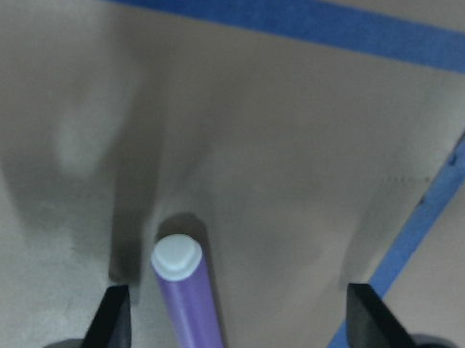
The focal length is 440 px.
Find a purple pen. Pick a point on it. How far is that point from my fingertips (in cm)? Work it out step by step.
Where the fingertips would meet: at (236, 302), depth: about 16.0 cm
Purple pen: at (178, 261), depth: about 12.9 cm
Forward = object depth - fingertip depth = 12.9 - 16.0 = -3.1 cm
Right of the fingertips: about -1.9 cm
Down from the fingertips: about -2.3 cm
Total distance = sqrt(forward^2 + right^2 + down^2) = sqrt((-3.1)^2 + (-1.9)^2 + (-2.3)^2) = 4.3 cm
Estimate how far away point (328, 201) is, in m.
0.137
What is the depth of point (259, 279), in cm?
15.3
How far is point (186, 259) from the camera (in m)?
0.129
